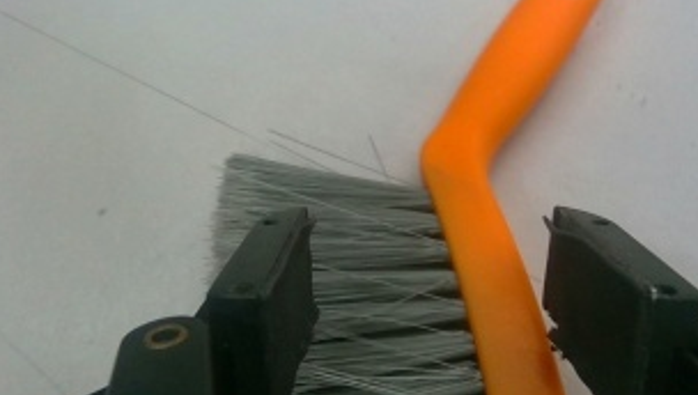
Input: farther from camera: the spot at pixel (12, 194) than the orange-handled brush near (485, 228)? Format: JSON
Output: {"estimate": true}
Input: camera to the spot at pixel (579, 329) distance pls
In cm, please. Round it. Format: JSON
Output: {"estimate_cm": 8}
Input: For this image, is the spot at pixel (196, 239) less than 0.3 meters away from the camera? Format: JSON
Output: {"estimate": true}
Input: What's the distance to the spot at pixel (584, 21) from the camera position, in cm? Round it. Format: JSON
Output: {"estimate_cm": 16}
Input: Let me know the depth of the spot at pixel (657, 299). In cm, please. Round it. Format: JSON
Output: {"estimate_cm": 6}
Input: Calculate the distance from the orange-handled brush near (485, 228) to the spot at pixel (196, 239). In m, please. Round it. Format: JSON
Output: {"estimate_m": 0.09}
